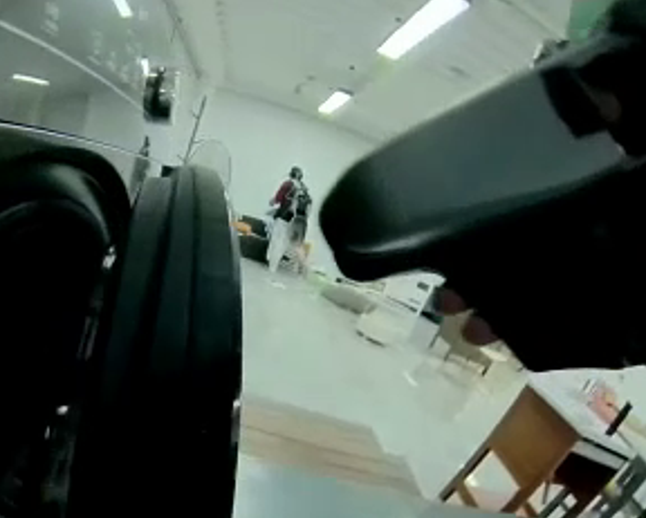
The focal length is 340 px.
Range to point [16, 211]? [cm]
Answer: 12.6 cm
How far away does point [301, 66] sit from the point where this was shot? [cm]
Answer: 438.2 cm
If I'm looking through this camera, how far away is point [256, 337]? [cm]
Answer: 250.4 cm
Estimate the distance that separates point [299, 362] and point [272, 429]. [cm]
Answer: 103.8 cm
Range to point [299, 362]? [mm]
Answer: 2405 mm
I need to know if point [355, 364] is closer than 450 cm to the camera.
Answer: Yes
